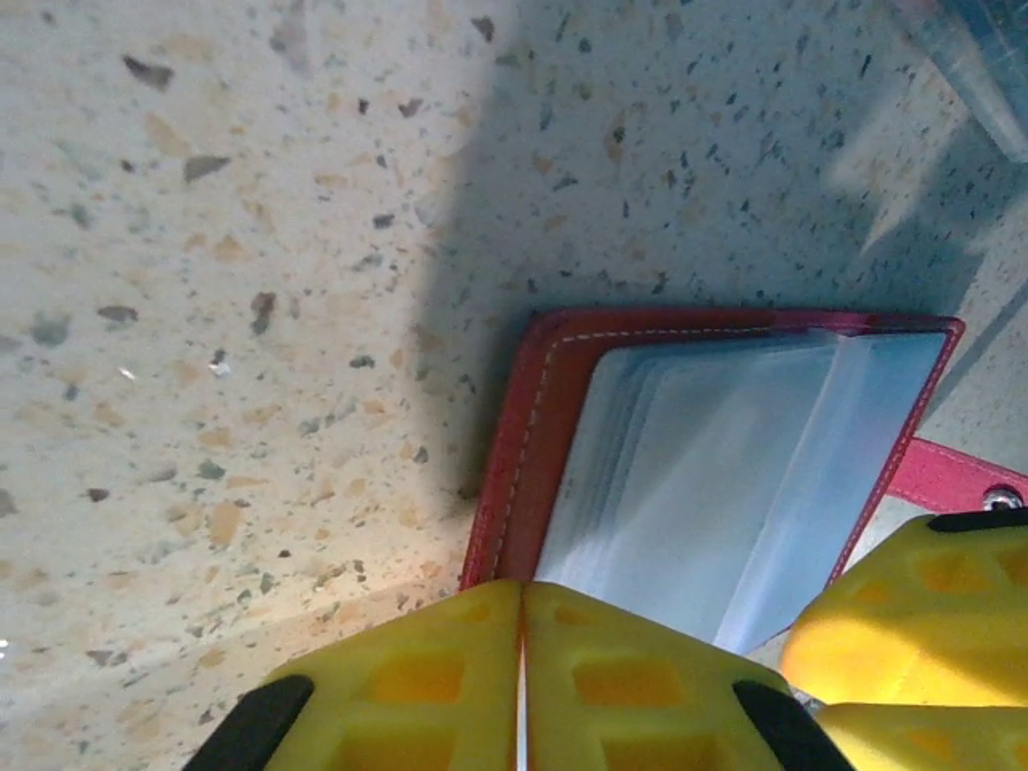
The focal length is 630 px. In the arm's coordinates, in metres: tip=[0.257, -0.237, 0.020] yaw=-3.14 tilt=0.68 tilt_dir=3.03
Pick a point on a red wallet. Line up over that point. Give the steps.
Red wallet: at (937, 477)
Where the gripper would land: (481, 571)
Offset right in the picture: about 0.160 m
Offset up in the picture: about -0.050 m (measured parallel to the ground, though from here the point appears above the landing spot)
Picture right, in the arm's axes = (cos(yaw), sin(yaw)) = (cos(-3.14), sin(-3.14)) = (-1.000, -0.002)
Picture up, in the arm's axes = (-sin(yaw), cos(yaw)) = (0.002, -1.000)
Move = offset right * picture right + offset up * picture up = 0.160 * (-1.000, -0.002) + (-0.050) * (0.002, -1.000) = (-0.160, 0.050) m
Target = tip + move = (0.257, -0.237) + (-0.160, 0.050) = (0.097, -0.187) m
Length of the move = sqrt((-0.160)^2 + 0.050^2) = 0.168 m
Lined up before the move (within 0.02 m)? 0.168 >= 0.02, so no
